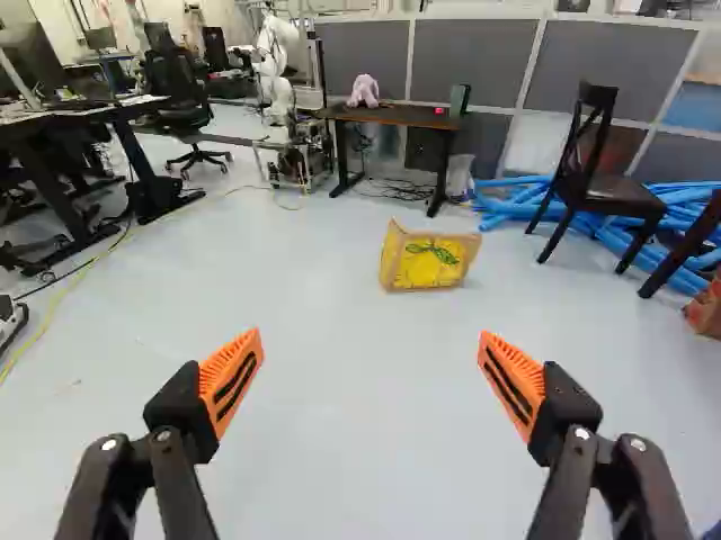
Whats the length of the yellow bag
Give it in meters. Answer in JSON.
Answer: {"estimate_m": 0.46}
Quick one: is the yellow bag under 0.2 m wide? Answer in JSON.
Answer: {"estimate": false}
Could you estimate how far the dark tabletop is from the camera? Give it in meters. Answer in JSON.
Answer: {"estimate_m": 1.77}
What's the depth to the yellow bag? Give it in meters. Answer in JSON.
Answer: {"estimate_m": 1.38}
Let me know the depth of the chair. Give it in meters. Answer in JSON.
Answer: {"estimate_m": 1.33}
